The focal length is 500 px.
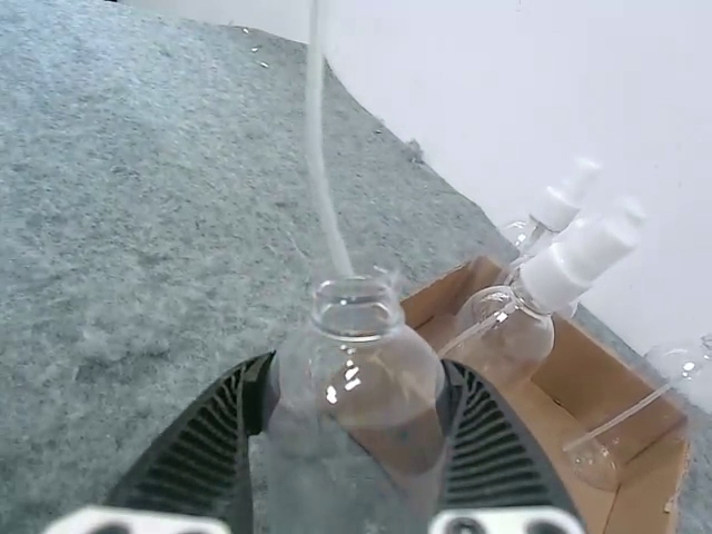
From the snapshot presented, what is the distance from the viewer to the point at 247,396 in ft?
0.387

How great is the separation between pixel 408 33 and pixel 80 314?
1.356 ft

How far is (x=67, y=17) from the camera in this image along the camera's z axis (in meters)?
0.413

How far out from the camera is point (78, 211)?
0.265 metres

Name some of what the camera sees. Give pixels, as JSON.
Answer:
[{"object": "clear open bottle", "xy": [353, 383]}]

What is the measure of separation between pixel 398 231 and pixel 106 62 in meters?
0.260

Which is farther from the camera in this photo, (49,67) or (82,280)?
(49,67)

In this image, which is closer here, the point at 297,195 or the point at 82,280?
the point at 82,280

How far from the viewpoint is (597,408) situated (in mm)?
288

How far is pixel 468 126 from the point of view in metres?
0.476

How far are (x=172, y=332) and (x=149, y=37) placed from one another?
0.334m

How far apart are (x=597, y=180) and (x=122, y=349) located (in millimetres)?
362

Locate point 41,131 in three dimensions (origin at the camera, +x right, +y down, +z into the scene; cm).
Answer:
(-19.3, -8.2, 30.0)

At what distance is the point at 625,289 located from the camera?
39.9 centimetres

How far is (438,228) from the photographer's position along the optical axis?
42.1cm

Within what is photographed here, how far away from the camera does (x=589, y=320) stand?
403 mm

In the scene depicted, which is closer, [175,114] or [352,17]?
[175,114]

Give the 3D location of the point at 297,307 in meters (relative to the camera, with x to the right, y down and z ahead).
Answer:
(-0.037, 0.021, 0.273)
